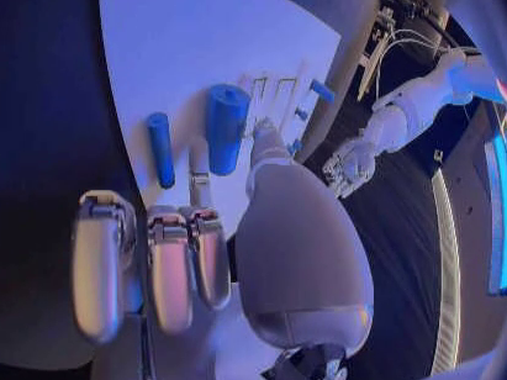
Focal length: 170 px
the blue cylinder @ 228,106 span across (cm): 2.8
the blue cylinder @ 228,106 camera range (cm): 11.2
